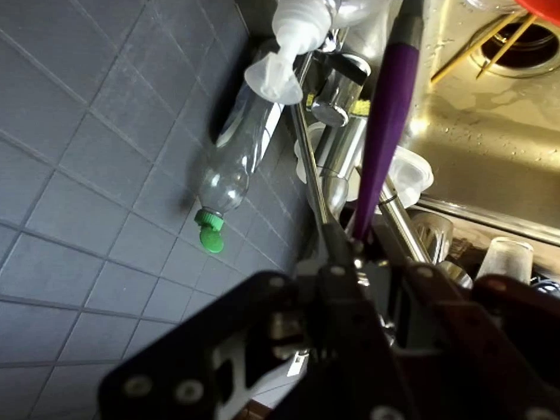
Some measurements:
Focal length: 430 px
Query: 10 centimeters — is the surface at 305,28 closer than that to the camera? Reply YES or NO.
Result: NO
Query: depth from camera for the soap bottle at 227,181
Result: 47.1 centimeters
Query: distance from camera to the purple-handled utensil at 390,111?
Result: 13.8 centimeters
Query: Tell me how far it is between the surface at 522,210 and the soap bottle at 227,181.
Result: 55.5 centimeters
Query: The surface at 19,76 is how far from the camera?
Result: 27.3 centimeters
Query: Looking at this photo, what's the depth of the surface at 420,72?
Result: 63.5 centimeters
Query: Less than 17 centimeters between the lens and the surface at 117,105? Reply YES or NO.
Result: NO
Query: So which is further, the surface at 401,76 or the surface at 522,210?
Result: the surface at 522,210
